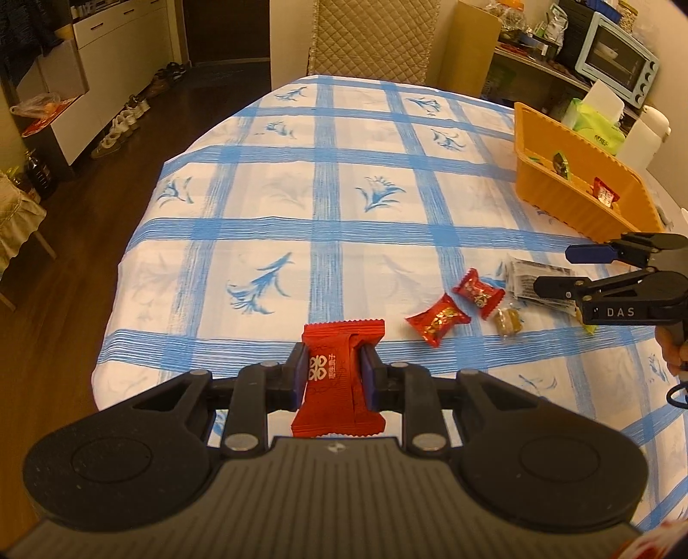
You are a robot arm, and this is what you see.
camera to the red snack packet @ column 337, row 379 distance pls
[meters]
0.138 m
Please identify which of the orange tray @ column 572, row 195 and the small tan wrapped sweet @ column 507, row 322 is nearest the camera.
The small tan wrapped sweet
Guess how far the blue-checked tablecloth @ column 275, row 198 is from the lens. [meters]
0.311 m
What's the distance between the blue-checked tablecloth @ column 275, row 198 and the red snack packet @ column 337, row 379? [meters]
0.220 m
Camera-to-spot at column 75, row 203 range? [meters]
1.305 m
So how far away from us is the spot at column 250, row 226 in this picture? [meters]
0.288 m
Find out if the spot at column 94, row 224 is farther than 0.6 m from the camera
Reply YES or NO.
YES
